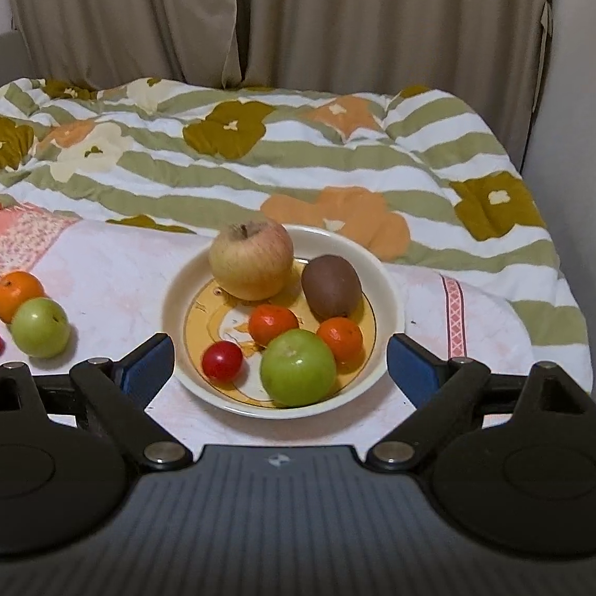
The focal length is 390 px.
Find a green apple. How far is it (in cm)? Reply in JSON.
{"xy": [296, 365], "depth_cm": 24.8}
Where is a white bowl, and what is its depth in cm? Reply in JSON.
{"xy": [313, 242], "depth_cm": 38.0}
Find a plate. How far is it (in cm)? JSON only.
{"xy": [200, 316], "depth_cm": 33.9}
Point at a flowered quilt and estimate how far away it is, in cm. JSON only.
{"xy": [406, 174], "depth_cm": 78.7}
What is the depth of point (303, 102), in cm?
121.1
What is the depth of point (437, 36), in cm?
109.5
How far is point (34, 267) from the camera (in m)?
0.40
